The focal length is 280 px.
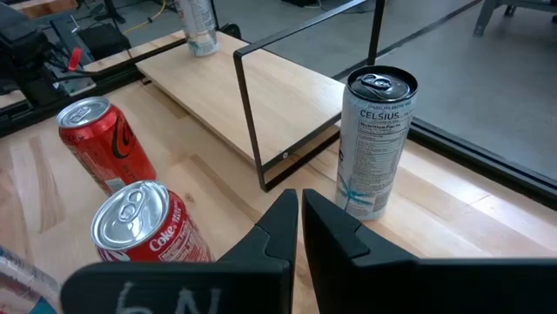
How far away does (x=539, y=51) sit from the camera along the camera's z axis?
6.812ft

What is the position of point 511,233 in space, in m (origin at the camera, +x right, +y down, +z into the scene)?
(0.237, 0.079, 0.283)

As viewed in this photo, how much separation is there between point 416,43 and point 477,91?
78.0cm

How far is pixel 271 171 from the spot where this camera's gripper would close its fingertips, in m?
0.267

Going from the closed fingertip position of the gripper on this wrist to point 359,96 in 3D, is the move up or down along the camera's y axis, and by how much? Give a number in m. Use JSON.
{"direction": "up", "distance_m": 0.063}

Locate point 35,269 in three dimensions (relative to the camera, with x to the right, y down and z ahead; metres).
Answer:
(-0.194, 0.092, 0.225)

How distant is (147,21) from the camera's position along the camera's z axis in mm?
3377

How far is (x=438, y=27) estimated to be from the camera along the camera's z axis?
100.53 inches

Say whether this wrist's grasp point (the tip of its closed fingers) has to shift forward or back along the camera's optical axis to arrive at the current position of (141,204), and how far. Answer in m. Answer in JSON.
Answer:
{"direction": "forward", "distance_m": 0.087}

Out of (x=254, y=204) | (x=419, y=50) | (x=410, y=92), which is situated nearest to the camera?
(x=410, y=92)

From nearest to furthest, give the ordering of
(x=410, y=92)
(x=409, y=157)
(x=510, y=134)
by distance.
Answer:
1. (x=410, y=92)
2. (x=409, y=157)
3. (x=510, y=134)

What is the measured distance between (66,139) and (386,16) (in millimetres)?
3224

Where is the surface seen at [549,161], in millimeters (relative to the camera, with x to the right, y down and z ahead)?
(1326, 32, 1365)

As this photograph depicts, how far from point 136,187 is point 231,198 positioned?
0.506 ft

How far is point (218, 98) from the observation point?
43.6 centimetres

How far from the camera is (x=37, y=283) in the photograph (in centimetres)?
22.1

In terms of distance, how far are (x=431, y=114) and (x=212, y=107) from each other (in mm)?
1659

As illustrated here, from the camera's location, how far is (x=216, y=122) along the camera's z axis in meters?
0.392

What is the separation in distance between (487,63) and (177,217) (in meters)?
2.556

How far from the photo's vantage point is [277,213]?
3.24 inches

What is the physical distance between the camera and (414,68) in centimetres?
210.5

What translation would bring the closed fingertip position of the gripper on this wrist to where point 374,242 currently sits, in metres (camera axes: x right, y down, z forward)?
(0.012, 0.002, -0.044)

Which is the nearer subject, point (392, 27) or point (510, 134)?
point (510, 134)

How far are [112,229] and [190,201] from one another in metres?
0.167

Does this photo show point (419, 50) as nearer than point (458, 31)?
Yes

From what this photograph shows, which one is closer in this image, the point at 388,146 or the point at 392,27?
the point at 388,146

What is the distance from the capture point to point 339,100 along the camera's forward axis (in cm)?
39.9
